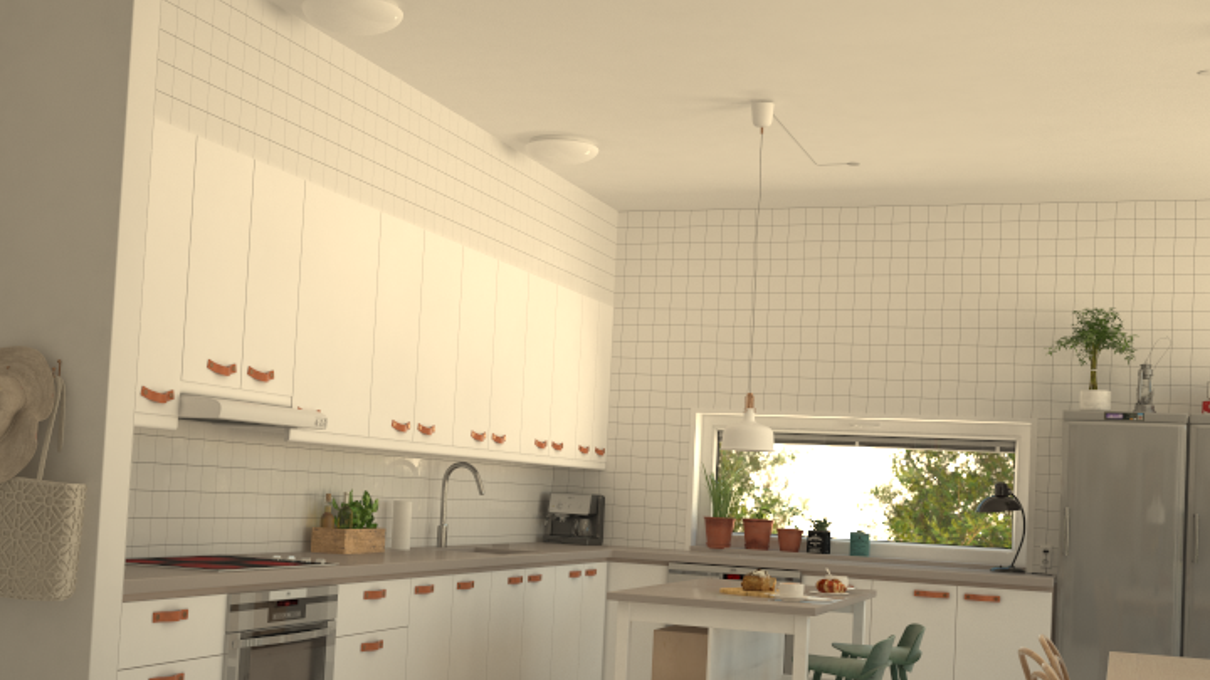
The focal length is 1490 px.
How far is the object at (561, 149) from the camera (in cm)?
711.9
